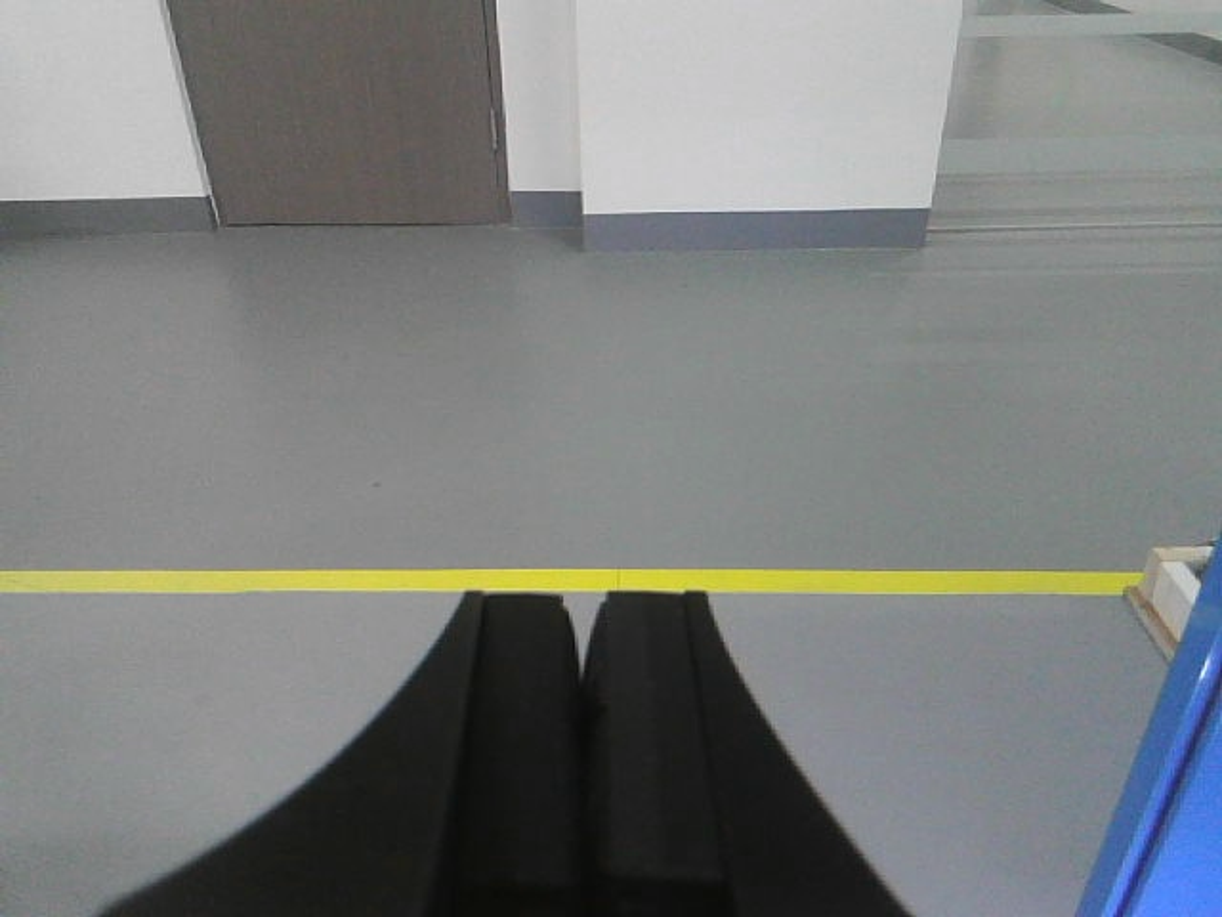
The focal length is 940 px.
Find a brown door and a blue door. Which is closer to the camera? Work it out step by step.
Brown door: at (346, 113), depth ≈ 280.2 cm
Blue door: at (1169, 805), depth ≈ 54.3 cm
Depths: 54.3 < 280.2
Closer to the camera: blue door
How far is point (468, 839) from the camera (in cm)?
8.6
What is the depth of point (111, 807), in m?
1.144
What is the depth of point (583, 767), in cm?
9.8
